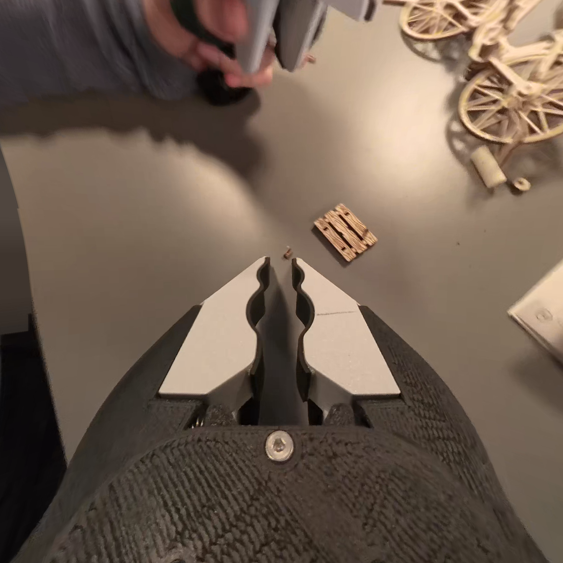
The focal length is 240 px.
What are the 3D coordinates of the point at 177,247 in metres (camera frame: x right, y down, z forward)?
(-0.073, -0.024, 0.164)

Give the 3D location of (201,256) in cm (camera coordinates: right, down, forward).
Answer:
(-5.5, -1.8, 16.1)

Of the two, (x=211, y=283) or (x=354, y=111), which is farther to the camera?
(x=354, y=111)

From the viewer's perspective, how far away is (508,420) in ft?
0.41

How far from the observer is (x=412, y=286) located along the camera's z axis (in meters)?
0.15

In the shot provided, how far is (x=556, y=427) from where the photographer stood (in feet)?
0.41

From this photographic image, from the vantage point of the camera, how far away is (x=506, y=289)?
0.468 ft

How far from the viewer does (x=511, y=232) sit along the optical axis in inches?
5.96

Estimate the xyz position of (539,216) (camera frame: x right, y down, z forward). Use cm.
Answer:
(16.5, -4.2, 15.3)

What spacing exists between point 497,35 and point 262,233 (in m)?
0.20

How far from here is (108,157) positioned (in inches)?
7.37

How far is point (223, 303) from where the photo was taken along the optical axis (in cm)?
9.7

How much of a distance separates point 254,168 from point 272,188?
0.02m

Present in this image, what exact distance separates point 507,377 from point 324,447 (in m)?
0.14

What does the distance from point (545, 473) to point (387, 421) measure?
13.5cm

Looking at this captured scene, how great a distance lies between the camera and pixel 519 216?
0.505ft

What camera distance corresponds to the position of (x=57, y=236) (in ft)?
0.56

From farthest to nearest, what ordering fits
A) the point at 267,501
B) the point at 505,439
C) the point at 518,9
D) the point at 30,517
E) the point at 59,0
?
the point at 30,517
the point at 518,9
the point at 59,0
the point at 505,439
the point at 267,501

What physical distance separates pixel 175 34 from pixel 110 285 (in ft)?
0.54

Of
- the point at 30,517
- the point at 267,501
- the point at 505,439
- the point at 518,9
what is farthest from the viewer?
the point at 30,517

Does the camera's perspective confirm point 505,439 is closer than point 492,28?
Yes

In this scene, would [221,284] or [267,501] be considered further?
[221,284]

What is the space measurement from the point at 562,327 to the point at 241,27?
22.2cm
